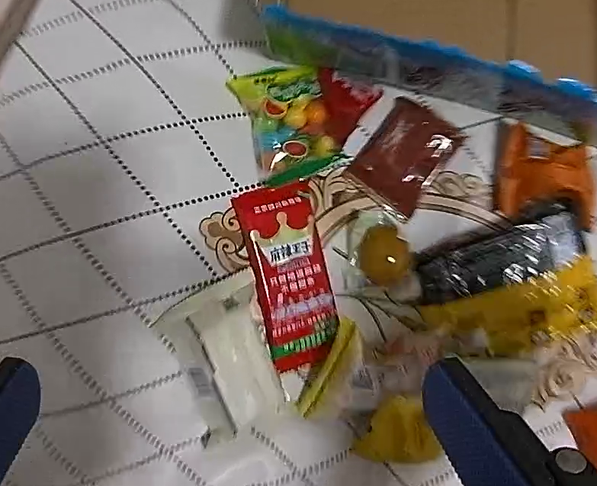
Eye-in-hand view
How much distance separates the camera from the spot at (218, 40)?

approximately 0.318 m

For this image, determine the depth of the spot at (179, 416).

approximately 0.293 m

Distance of the spot at (447, 19) from the lens?

approximately 0.332 m

Depth estimate for the spot at (354, 410), please.

approximately 0.327 m

